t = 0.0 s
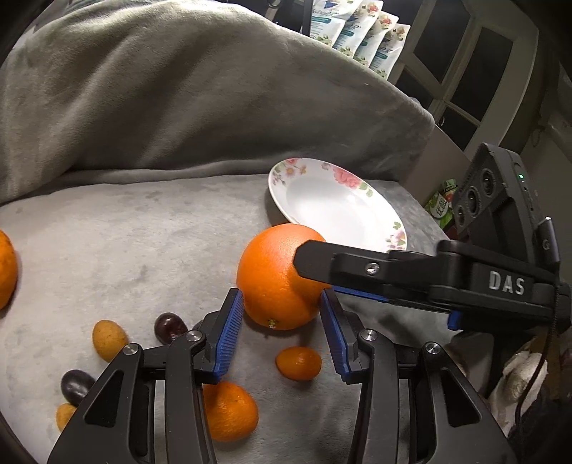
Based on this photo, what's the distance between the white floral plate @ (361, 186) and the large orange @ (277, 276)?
about 241 mm

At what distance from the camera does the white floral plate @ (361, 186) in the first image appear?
about 302 mm

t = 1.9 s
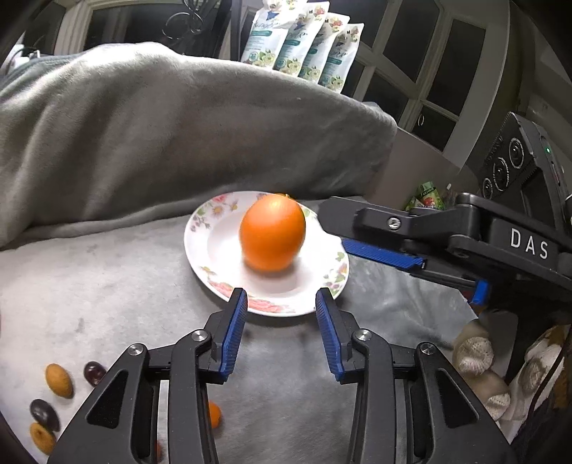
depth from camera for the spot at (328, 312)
about 96 mm

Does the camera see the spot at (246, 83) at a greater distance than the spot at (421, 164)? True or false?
false

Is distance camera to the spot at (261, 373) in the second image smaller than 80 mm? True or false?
false

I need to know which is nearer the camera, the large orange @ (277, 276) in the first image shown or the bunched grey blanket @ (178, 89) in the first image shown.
the large orange

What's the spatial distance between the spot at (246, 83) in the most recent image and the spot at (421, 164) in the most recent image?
about 597 mm

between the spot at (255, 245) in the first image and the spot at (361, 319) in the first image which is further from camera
the spot at (361, 319) in the first image

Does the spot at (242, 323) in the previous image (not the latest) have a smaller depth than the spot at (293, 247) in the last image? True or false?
true

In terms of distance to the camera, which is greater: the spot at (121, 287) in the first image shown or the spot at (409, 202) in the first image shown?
the spot at (409, 202) in the first image shown

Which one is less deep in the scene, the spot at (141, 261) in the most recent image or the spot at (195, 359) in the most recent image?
the spot at (195, 359) in the most recent image

